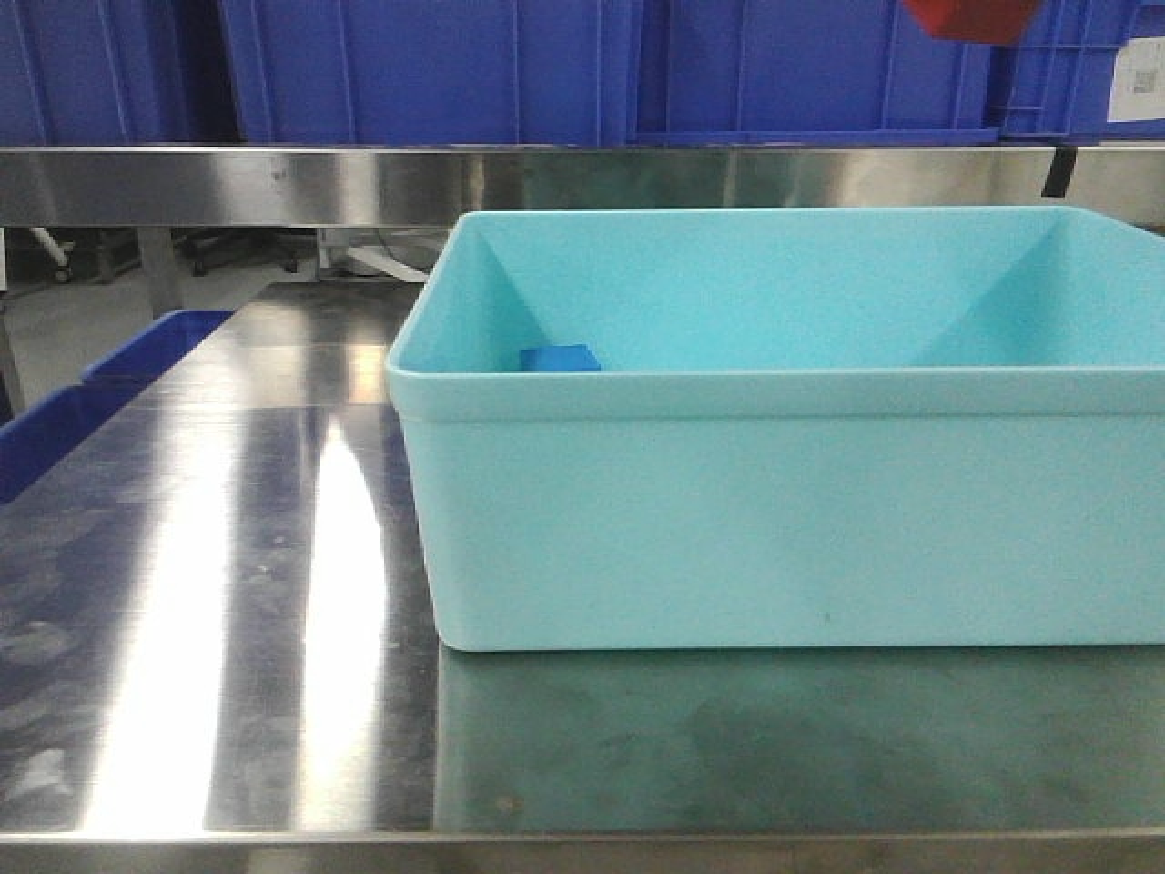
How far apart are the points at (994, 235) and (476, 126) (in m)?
0.441
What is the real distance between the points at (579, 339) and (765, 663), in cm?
23.6
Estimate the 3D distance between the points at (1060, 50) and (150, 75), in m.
0.811
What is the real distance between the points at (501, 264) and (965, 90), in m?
0.596
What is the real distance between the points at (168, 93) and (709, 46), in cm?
47.3
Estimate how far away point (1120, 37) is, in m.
0.839
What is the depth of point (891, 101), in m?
0.843
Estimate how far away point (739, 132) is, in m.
0.842
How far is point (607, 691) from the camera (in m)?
0.295
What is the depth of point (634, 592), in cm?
28.0
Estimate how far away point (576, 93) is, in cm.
73.9
